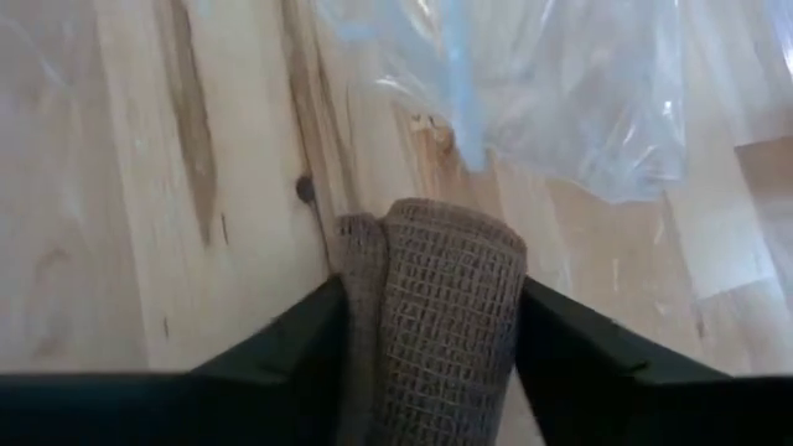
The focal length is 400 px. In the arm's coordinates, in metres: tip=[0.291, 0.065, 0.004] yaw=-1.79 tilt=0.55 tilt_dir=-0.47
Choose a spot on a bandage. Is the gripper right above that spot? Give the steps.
Bandage: at (447, 297)
Spot straight below the gripper: (434, 290)
Error right in the picture ≈ -0.003 m
Error up in the picture ≈ -0.002 m
Picture right, in the arm's axes = (cos(yaw), sin(yaw)) = (cos(-1.79), sin(-1.79)) = (-0.217, -0.976)
Picture up, in the arm's axes = (-sin(yaw), cos(yaw)) = (0.976, -0.217)
Move = error right · picture right + error up · picture up = -0.003 · (-0.217, -0.976) + (-0.002) · (0.976, -0.217) = (-0.001, 0.003) m
New position = tip + move = (0.291, 0.065) + (-0.001, 0.003) = (0.290, 0.068) m
Length of the move = √((-0.001)² + 0.003²) = 0.003 m
Lined up (within 0.02 m)? 0.003 < 0.02, so yes
